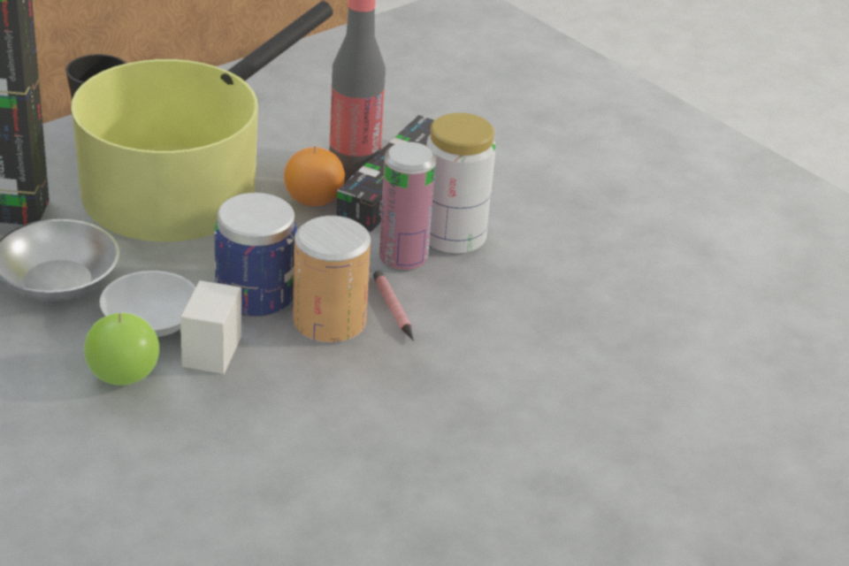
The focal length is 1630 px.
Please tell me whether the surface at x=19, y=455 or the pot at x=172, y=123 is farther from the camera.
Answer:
I think the pot at x=172, y=123.
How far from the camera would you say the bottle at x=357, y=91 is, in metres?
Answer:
Roughly 1.80 m.
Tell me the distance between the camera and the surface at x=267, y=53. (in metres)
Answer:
Looks like 1.86 m.
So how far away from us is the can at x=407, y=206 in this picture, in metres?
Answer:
I'd estimate 1.69 m.
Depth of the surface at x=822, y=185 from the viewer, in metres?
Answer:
Roughly 1.94 m.
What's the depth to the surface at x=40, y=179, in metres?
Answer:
About 1.76 m.
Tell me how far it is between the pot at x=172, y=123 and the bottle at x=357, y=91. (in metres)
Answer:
approx 0.24 m
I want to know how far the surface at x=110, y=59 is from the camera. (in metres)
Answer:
1.89 m or so.
